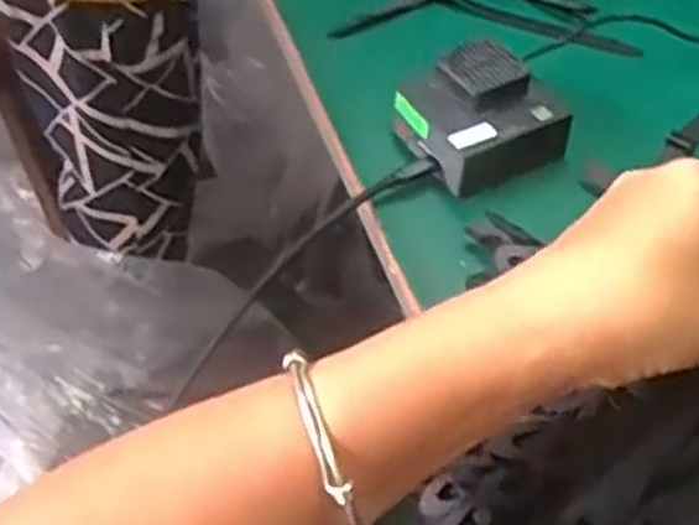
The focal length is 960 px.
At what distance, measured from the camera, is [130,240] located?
1046mm

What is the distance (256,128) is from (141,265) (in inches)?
11.35

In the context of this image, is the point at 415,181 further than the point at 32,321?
No

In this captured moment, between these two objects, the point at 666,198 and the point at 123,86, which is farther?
the point at 123,86

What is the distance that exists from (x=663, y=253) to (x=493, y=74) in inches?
10.26

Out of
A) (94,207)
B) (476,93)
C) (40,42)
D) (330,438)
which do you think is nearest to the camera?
(330,438)

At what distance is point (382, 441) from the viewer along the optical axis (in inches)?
11.25

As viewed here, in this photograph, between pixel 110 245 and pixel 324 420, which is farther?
pixel 110 245

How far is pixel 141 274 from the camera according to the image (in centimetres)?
110.1

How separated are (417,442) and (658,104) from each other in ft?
1.301

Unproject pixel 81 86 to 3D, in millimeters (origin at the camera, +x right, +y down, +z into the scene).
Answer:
(-255, -167, 923)

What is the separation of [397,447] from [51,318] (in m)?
0.833

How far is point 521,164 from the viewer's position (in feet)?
1.784

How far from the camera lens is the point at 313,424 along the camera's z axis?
11.26 inches

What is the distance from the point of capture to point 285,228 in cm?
137.1

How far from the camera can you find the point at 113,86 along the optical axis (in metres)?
0.925

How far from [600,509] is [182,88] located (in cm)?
72.8

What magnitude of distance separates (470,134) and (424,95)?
4.3cm

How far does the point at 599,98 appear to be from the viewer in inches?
23.84

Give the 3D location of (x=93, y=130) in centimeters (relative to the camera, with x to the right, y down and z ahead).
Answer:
(-25.3, -13.0, 96.2)

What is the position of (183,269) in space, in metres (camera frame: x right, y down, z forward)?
(-0.193, 0.008, 1.129)

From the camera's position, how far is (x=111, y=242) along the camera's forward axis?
1.053 m

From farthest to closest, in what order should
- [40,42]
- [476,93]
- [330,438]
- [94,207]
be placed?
[94,207] → [40,42] → [476,93] → [330,438]
